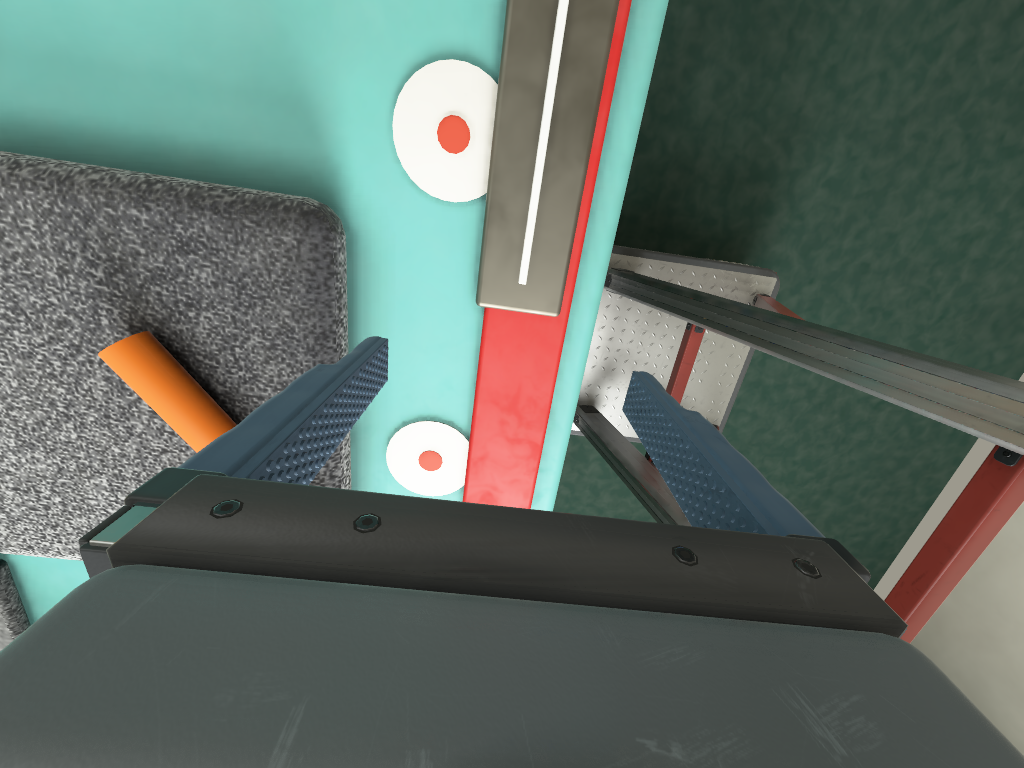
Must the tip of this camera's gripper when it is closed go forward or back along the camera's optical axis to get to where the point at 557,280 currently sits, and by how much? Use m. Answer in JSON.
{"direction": "forward", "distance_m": 0.182}

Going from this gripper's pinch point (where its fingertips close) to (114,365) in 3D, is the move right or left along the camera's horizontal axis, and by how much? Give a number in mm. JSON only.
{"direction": "left", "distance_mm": 339}

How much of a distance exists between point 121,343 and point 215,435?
104 millimetres

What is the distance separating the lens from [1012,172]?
3.495 feet

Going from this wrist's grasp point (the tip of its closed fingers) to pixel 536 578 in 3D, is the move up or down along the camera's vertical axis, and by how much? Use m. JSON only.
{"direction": "down", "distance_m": 0.036}

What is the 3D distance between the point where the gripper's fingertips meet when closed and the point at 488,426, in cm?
25.6

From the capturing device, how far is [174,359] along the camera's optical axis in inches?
14.27

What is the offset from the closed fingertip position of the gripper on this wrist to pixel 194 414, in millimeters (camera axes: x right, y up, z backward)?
(-291, -33, -149)

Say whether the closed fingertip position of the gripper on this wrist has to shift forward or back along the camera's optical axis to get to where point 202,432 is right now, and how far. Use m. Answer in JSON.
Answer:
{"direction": "forward", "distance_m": 0.153}

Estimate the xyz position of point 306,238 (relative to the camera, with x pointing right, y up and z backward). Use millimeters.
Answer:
(-176, 125, -333)

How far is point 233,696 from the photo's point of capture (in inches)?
1.68

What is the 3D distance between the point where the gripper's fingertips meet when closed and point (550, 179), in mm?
237

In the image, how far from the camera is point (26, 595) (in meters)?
0.573

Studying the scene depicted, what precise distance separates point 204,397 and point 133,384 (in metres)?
0.050

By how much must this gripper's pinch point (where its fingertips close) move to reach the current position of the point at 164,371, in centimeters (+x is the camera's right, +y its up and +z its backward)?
(-30.9, 0.7, -13.9)

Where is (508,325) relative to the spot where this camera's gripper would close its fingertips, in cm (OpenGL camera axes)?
(-0.3, 5.7, -20.2)

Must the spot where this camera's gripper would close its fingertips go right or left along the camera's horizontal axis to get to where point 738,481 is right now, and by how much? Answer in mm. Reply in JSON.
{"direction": "right", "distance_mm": 70}

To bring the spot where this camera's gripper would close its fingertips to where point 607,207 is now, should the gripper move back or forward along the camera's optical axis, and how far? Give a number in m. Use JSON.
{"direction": "forward", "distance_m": 0.170}

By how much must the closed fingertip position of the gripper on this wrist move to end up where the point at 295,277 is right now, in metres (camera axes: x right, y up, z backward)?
(-0.190, 0.090, -0.135)

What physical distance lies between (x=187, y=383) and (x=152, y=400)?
28 millimetres
